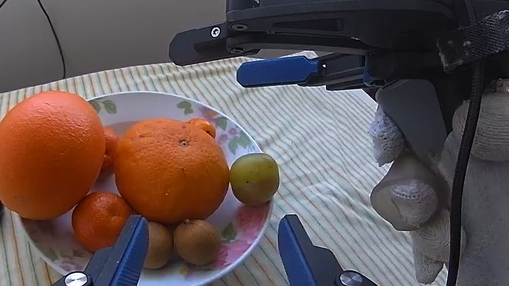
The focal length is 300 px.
11mm wide hole, the brown kiwi at (x=196, y=239) pass or not
A. Yes
B. No
B

When you look at this picture and think about how far things are from the camera, which would you say is nearer, the flowered plate or the brown kiwi at (x=196, y=239)?
A. the flowered plate
B. the brown kiwi
B

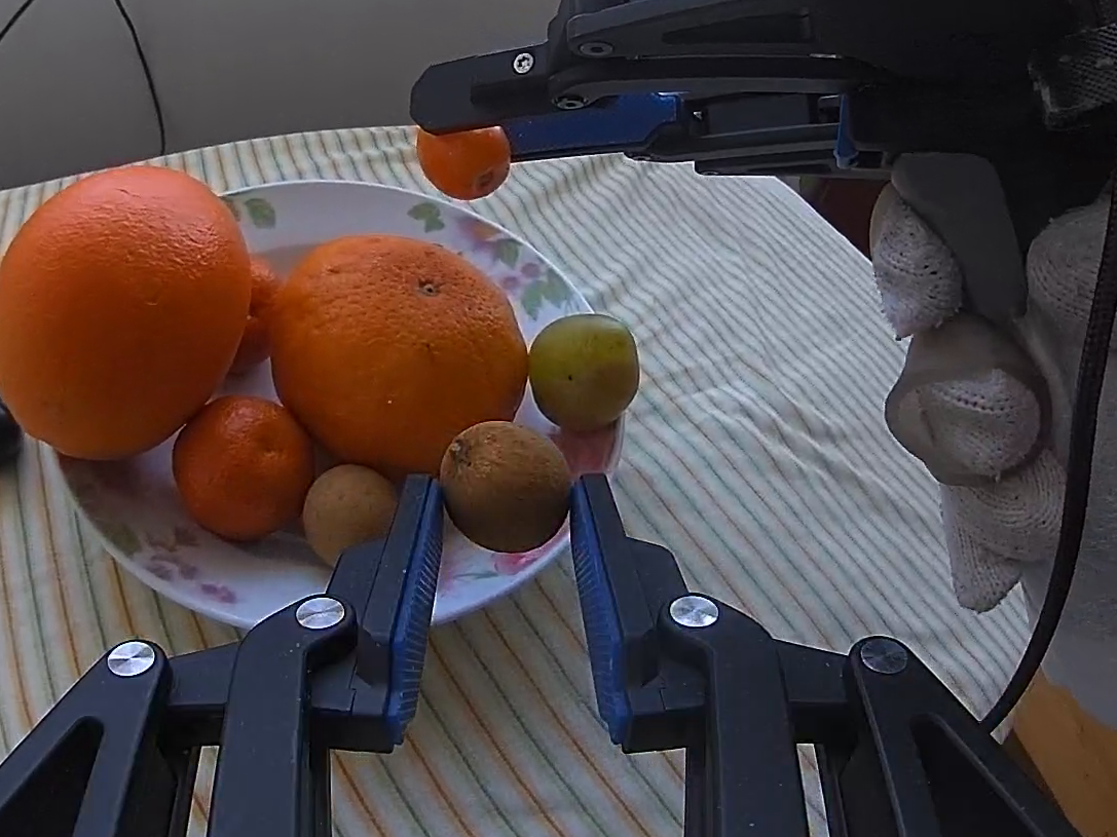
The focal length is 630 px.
When you look at this picture and think about how far things are from the camera, which would you say is nearer, the flowered plate or the big orange at (x=121, y=294)?
A. the flowered plate
B. the big orange
B

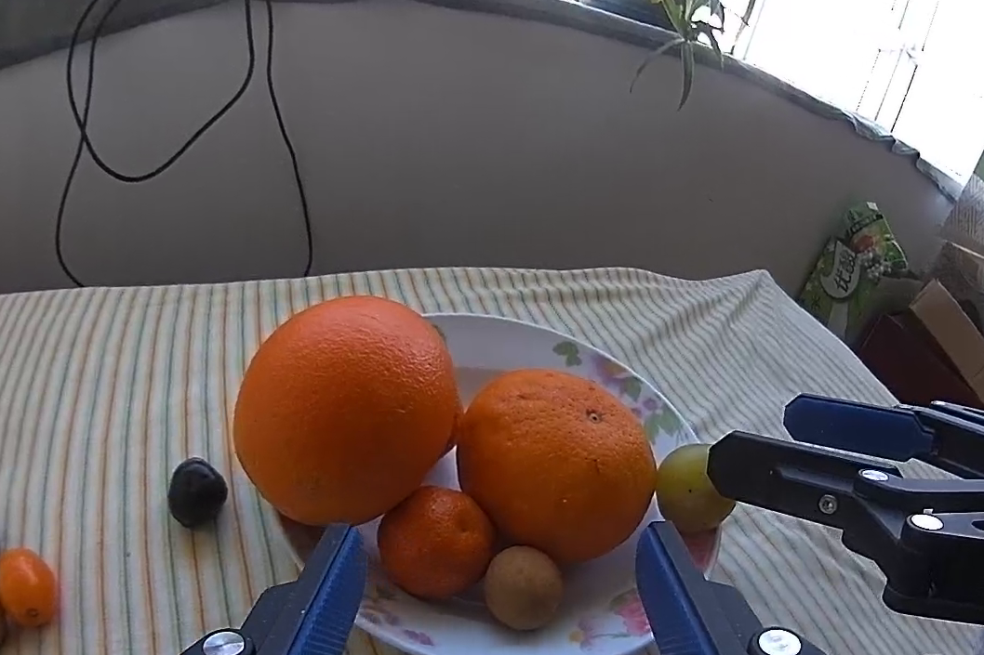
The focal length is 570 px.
When you look at this picture and think about how far things are from the camera, which would you say is nearer, the small orange at (x=437, y=541) or the large orange at (x=344, y=411)?
A. the small orange
B. the large orange
B

